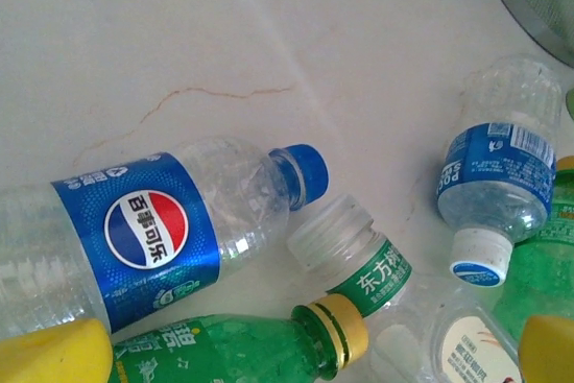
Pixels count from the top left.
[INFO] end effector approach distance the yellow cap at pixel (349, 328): 5.8 centimeters
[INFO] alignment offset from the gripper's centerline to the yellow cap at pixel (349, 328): right 1.6 centimeters, down 5.4 centimeters
